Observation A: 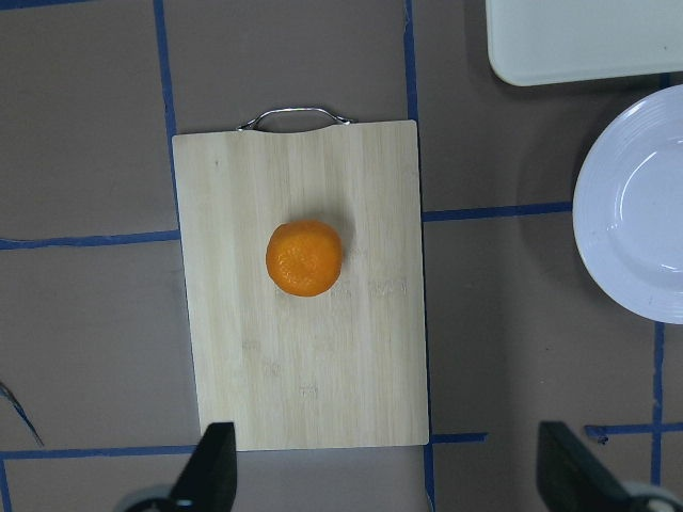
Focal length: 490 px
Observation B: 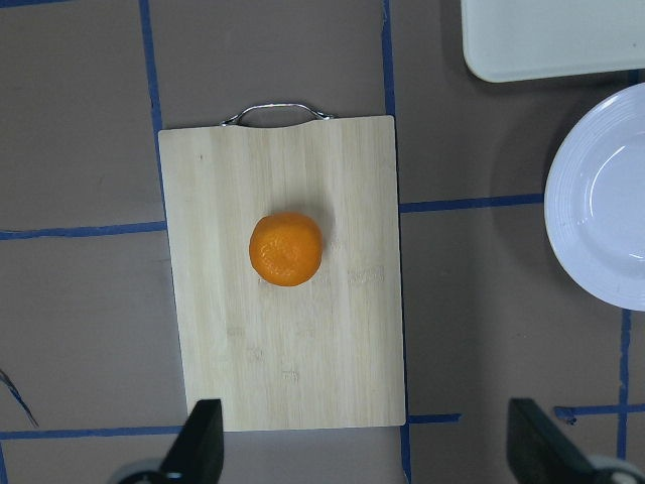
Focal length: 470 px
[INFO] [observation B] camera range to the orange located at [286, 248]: 42.3 centimetres.
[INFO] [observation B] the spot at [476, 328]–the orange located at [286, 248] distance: 22.9 centimetres.
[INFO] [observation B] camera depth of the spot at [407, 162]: 47.8 centimetres.
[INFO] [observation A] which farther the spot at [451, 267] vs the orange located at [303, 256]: The spot at [451, 267].
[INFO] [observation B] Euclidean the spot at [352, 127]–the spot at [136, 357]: 34.6 centimetres.
